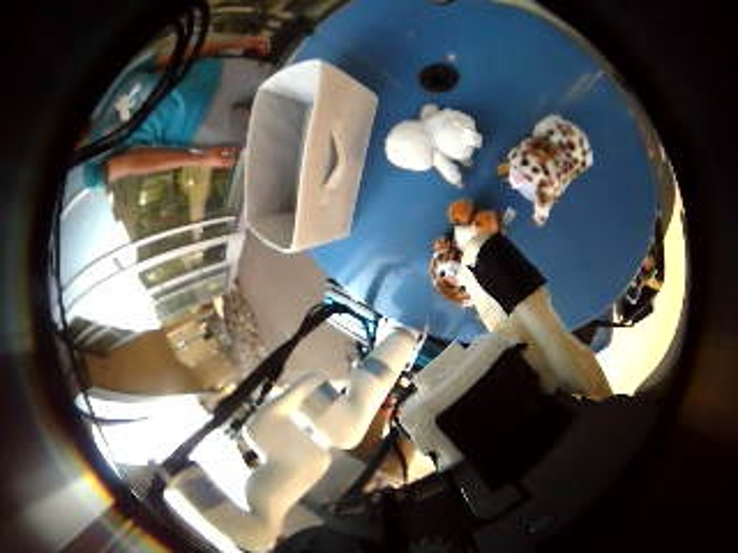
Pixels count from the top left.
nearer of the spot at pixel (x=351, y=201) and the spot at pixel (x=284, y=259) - the spot at pixel (x=351, y=201)
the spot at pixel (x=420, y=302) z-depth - 38 cm
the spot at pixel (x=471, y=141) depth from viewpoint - 18 cm
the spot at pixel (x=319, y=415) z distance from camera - 28 cm
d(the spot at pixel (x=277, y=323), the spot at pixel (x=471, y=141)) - 352 cm
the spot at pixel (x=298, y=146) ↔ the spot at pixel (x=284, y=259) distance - 195 cm
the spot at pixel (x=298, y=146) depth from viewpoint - 40 cm
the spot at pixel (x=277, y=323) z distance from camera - 297 cm
